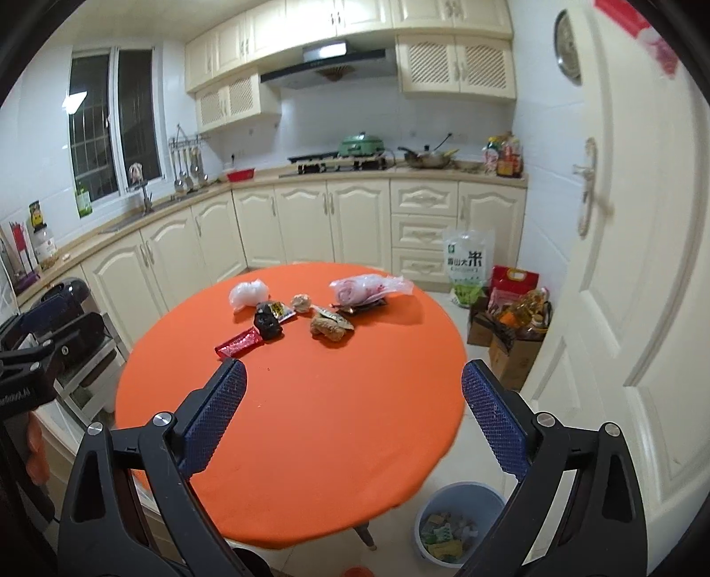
### Please tell me whether the small beige scrap at [303, 303] or the round orange table at [311, 444] is farther from the camera.
That's the small beige scrap.

### I'd like to know the distance between the red wrapper at [238, 343] and the black crumpled wrapper at [267, 326].
Around 5.3 cm.

### how far is the white plastic bag at [249, 294] from the small beige scrap at [303, 303] in real life
Best guess: 10.3 cm.

### what depth is the rice bag at [468, 266] at
It's roughly 151.0 cm from the lens.

### Is distance camera to the black crumpled wrapper at [267, 326] smaller than 30 cm? True or false?
False.

### Please compute the straight-line distance between the rice bag at [468, 266] and the round orange table at [311, 444].
Approximately 148.4 cm.

